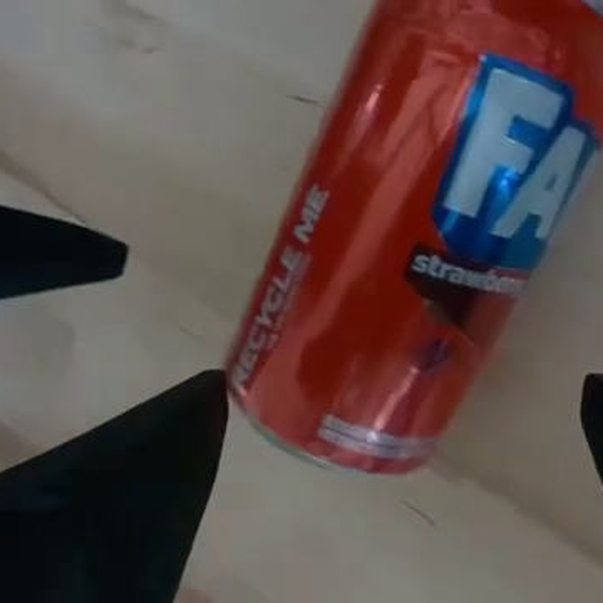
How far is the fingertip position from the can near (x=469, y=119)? 59 millimetres
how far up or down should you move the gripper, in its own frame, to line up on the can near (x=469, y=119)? 54 millimetres up
